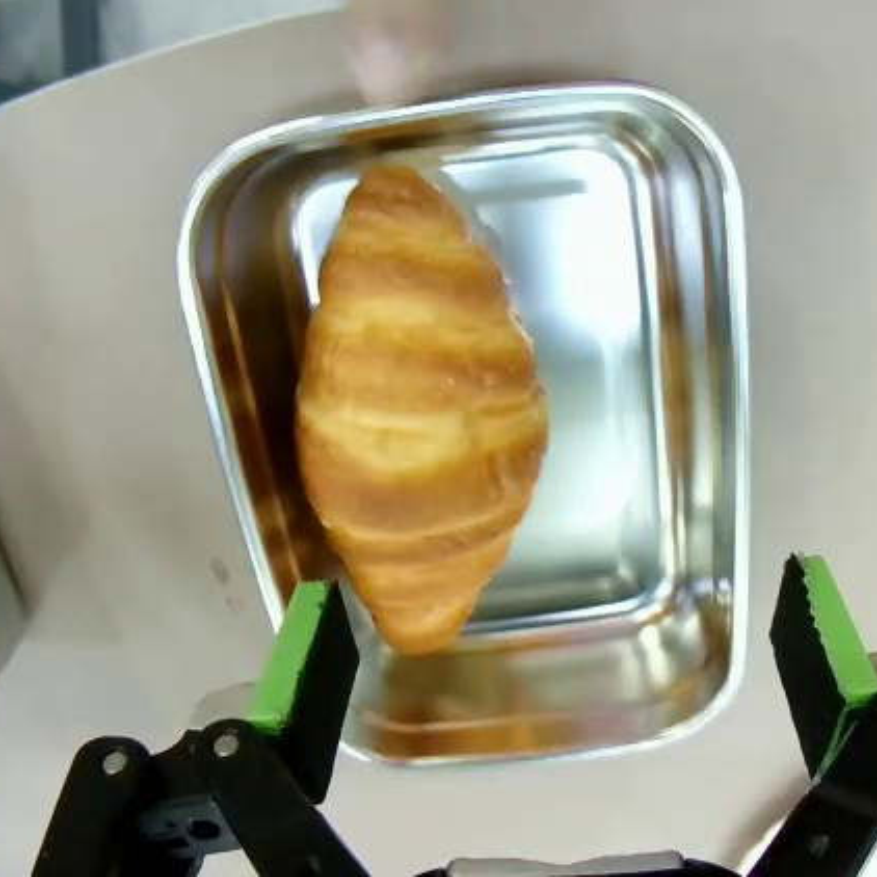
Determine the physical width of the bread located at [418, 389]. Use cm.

~6.7cm

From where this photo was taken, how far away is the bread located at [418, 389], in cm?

~18.2cm

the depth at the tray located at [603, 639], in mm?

~246mm

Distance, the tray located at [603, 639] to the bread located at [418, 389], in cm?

~12.0cm

